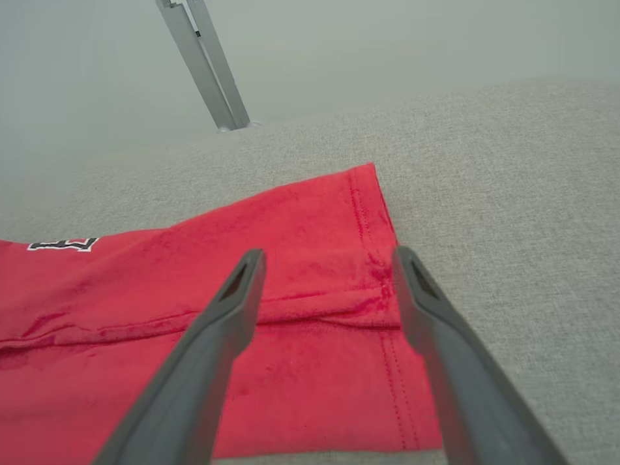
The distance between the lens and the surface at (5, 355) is 20 cm.
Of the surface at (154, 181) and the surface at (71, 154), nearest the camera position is the surface at (154, 181).
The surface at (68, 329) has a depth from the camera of 19 cm.
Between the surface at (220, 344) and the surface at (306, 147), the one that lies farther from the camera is the surface at (306, 147).
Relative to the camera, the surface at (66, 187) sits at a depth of 37 cm.
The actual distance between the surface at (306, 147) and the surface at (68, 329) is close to 23 cm.
